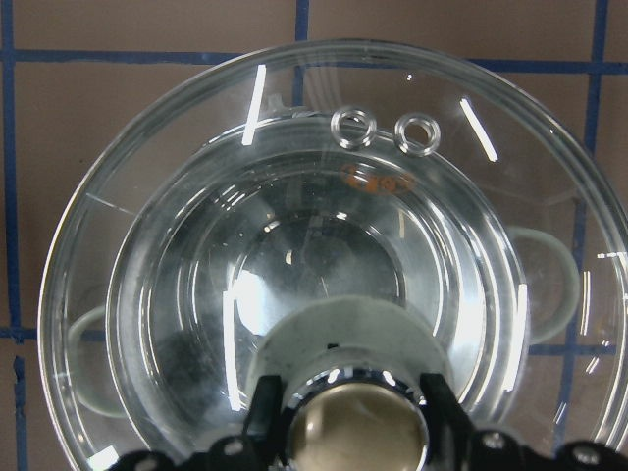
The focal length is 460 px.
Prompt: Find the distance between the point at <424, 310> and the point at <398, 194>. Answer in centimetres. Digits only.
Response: 8.2

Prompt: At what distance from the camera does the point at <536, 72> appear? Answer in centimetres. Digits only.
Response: 37.2

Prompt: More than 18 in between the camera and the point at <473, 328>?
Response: no

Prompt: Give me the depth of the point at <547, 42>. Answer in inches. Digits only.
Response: 14.6

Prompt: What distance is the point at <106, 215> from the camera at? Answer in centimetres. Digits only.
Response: 19.1

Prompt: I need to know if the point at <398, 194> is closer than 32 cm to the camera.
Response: yes

